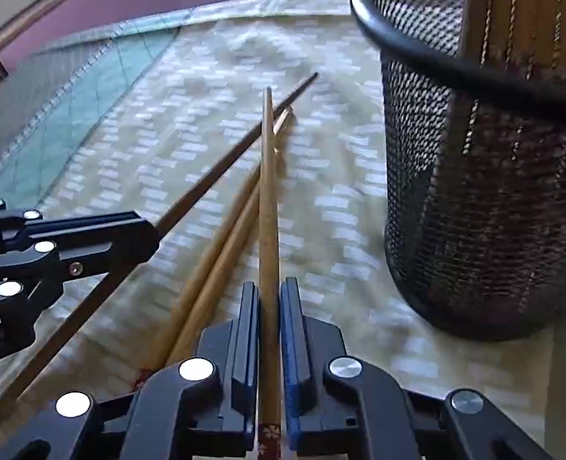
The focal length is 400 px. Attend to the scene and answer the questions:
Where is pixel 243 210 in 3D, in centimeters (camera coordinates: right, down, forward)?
(-1.7, -0.8, 17.1)

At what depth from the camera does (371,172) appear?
168 millimetres

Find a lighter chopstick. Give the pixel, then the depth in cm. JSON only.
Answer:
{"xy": [268, 189], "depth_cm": 14.9}

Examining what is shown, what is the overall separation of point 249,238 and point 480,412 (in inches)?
4.57

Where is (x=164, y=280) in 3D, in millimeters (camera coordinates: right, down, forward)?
(-49, 22, 160)

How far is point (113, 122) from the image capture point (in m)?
0.24

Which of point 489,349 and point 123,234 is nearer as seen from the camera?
point 489,349

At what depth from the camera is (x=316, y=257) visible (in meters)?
0.15

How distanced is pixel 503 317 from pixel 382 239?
2.26 inches

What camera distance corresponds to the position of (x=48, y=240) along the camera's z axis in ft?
0.41

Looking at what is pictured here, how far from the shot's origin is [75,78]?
12.24 inches

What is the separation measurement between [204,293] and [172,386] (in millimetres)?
73

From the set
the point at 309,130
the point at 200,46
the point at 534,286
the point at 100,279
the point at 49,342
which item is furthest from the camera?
the point at 200,46

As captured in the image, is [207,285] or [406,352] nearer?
[406,352]

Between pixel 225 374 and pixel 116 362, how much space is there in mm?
82

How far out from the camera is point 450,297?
0.366 feet

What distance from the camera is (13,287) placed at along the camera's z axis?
91 mm

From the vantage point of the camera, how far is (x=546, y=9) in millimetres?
76

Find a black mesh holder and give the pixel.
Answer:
(506, 215)
